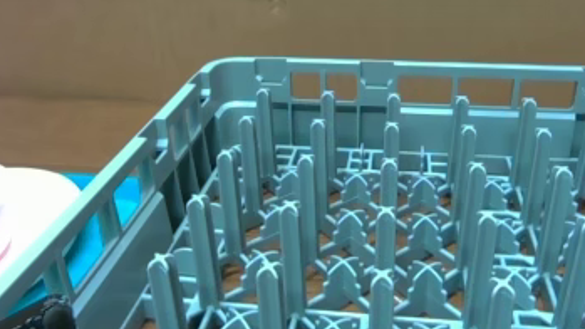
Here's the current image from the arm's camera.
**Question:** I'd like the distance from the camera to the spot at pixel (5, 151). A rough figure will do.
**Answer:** 59 centimetres

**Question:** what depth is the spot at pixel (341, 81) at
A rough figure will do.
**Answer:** 51 centimetres

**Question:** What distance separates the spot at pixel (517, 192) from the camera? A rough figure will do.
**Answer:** 44 centimetres

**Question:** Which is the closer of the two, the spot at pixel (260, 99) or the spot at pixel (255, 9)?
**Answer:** the spot at pixel (260, 99)

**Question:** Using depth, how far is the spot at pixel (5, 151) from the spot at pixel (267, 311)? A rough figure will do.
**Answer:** 44 centimetres

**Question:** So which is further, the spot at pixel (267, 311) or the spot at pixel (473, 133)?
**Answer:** the spot at pixel (473, 133)

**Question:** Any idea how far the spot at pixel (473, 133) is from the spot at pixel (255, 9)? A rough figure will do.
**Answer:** 31 centimetres

